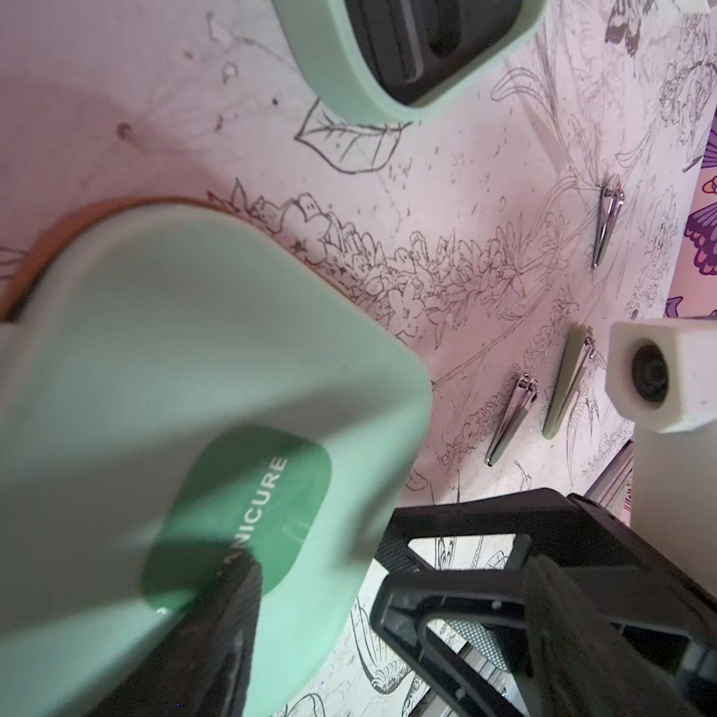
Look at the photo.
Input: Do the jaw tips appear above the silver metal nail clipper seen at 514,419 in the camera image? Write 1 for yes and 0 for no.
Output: 0
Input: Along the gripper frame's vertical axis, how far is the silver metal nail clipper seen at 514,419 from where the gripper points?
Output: 5.2 centimeters down
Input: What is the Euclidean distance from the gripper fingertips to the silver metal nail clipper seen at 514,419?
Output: 15.8 centimeters
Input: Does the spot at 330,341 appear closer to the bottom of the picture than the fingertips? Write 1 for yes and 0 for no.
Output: 0
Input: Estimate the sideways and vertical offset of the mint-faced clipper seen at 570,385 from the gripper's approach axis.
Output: 12.7 centimeters right and 6.3 centimeters down
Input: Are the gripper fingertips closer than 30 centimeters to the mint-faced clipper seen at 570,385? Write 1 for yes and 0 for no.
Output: 1
